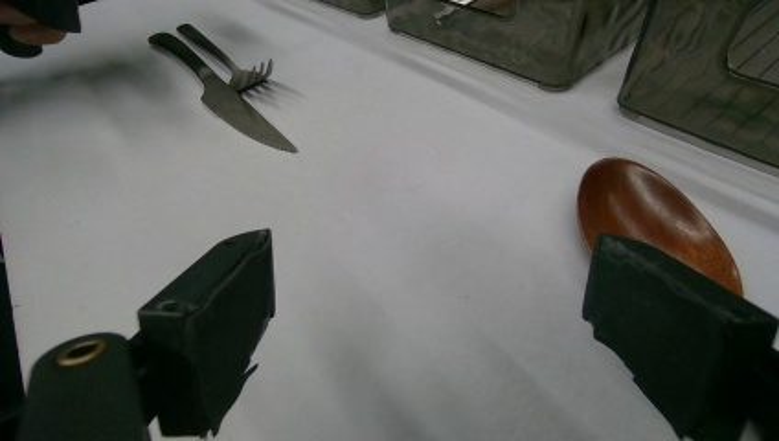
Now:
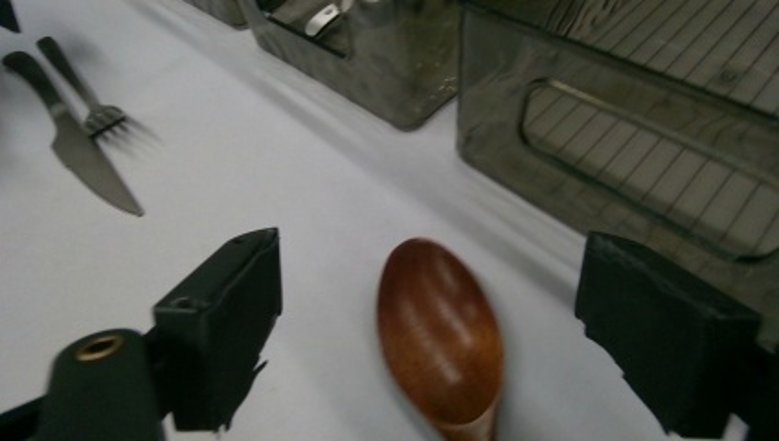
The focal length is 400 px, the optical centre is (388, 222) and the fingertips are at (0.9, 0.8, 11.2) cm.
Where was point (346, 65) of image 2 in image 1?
[502, 26]
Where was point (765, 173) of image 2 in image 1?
out of view
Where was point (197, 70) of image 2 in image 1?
[331, 47]
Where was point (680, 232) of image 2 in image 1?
out of view
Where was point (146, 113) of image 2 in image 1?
[285, 77]
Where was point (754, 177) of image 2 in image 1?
out of view
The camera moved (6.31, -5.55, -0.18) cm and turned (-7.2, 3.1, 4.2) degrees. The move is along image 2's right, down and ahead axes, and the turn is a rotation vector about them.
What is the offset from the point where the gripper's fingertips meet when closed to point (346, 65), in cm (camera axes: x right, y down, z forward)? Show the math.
Same point in image 1: (502, 26)
Lens distortion: small
With the camera's turn undone = (502, 26) rotated by (7.2, -3.1, -4.2) degrees = (469, -45)
Shift in x = 469 - 346 = 123 px
Pixels from centre = 469 - 388 = 81 px
Depth = (focal length × move right - pixels from centre × move ahead) / shift = (400 × 6.31 - 81 × (-0.18)) / 123 = (2524 - (-14.58)) / 123 = 2538.58 / 123 = 20.6 cm
Right of the camera = (x - centre x) × depth / focal length = (346 - 388) × 20.6 / 400 = -2.2 cm
Down from the camera = (y - centre y) × depth / focal length = (65 - 222) × 20.6 / 400 = -8.1 cm
Offset = (right, down, depth) - fingertips = (-2.2, -8.1, 20.6) - (0.9, 0.8, 11.2) = (-3.1, -8.9, 9.4) cm
Between the fingers? no
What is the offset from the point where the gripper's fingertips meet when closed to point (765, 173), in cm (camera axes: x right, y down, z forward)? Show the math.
Same point in image 1: out of view, so can't triangulate
Estimated depth ≈ 9.7 cm
Right of the camera = (x - centre x) × depth / focal length = (765 - 388) × 9.7 / 400 = 9.1 cm
Down from the camera = (y - centre y) × depth / focal length = (173 - 222) × 9.7 / 400 = -1.2 cm
Offset = (right, down, depth) - fingertips = (9.1, -1.2, 9.7) - (0.9, 0.8, 11.2) = (8.2, -2.0, -1.5) cm
Between the fingers? no
